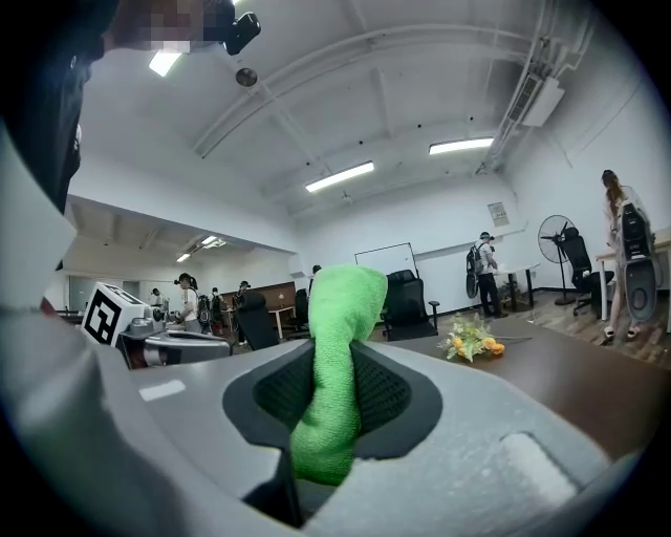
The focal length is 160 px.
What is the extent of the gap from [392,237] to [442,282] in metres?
1.45

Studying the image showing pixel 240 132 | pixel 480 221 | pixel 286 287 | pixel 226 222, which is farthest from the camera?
pixel 286 287

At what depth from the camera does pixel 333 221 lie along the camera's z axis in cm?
386.3

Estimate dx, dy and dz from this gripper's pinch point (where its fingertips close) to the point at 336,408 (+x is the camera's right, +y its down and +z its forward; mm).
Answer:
(7, 39, -28)

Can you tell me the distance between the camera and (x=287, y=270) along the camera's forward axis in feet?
13.83

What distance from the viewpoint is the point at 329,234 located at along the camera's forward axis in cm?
387.1

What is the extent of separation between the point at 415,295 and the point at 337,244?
7.691 ft

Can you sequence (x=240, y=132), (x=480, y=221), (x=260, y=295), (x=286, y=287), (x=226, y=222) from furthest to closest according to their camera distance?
(x=286, y=287), (x=480, y=221), (x=226, y=222), (x=240, y=132), (x=260, y=295)

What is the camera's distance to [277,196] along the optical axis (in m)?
3.24

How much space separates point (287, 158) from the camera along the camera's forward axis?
2.40m

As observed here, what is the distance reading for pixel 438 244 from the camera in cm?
297.7

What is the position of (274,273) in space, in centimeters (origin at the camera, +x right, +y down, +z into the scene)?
(-175.5, 30.5, 435.6)

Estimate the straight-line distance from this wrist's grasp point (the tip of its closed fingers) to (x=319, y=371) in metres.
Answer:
0.02

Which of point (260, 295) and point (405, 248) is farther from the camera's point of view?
point (405, 248)

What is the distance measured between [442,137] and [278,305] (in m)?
5.42

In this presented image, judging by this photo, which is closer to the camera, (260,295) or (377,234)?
(260,295)

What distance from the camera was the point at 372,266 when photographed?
318.9cm

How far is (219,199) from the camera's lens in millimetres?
2071

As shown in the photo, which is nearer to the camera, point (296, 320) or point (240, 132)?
point (240, 132)

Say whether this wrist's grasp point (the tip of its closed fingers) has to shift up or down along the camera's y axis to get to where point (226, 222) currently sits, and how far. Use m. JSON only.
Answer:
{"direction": "up", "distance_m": 0.680}

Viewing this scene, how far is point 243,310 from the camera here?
1.15 meters

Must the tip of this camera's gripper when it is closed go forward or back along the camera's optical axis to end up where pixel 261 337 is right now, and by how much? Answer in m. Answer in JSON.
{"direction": "forward", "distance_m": 1.123}

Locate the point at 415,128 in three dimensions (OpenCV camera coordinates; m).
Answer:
(1.323, -2.212, 1.974)

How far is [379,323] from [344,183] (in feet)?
10.38

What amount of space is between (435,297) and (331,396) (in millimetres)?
3622

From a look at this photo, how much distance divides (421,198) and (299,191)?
2.74 meters

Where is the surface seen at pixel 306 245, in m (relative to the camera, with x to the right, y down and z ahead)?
(-0.747, -0.433, 4.053)
